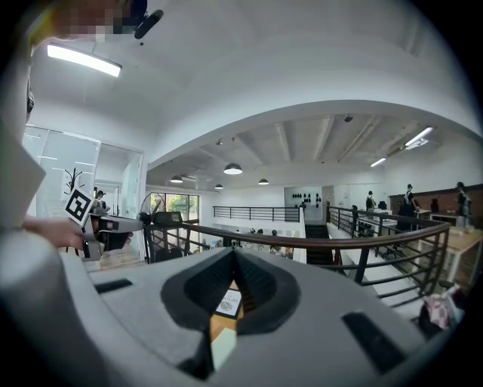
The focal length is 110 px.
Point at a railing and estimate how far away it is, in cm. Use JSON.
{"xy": [274, 214], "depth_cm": 678.3}
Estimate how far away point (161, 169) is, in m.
5.005
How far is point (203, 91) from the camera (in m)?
1.550
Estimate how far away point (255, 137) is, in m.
4.151
